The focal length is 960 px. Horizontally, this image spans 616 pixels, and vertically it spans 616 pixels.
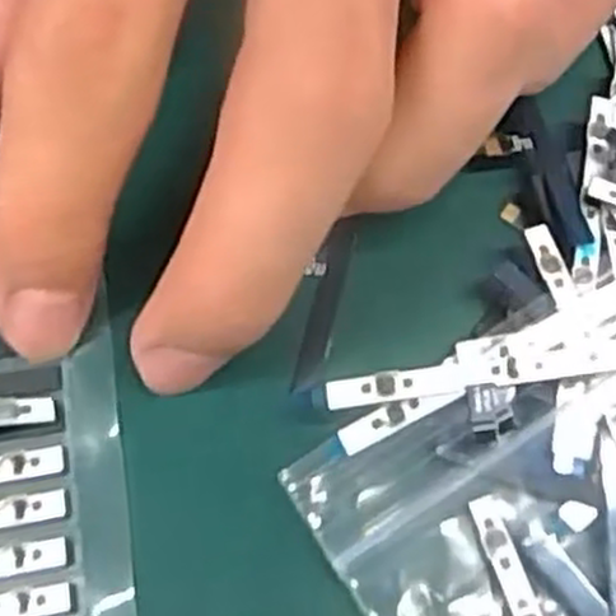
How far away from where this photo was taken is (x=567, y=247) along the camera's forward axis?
0.146m

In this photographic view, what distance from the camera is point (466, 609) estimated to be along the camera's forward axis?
0.436 ft

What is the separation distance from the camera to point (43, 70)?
126 millimetres

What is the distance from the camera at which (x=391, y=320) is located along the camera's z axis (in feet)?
0.503

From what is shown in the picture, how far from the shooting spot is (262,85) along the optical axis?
0.385 feet

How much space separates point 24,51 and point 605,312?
0.291 feet

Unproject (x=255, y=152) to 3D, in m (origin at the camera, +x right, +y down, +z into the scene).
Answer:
(-0.006, -0.019, 0.119)

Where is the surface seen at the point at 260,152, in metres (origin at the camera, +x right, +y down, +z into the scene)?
(-0.006, -0.019, 0.119)

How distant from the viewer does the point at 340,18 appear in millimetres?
115

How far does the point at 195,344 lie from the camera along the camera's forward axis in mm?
134

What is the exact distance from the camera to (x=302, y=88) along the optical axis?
4.52 inches

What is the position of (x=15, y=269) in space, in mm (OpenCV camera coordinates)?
(-41, -6, 140)

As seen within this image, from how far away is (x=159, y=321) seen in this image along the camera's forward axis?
0.138 metres

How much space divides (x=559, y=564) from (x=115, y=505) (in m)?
0.065
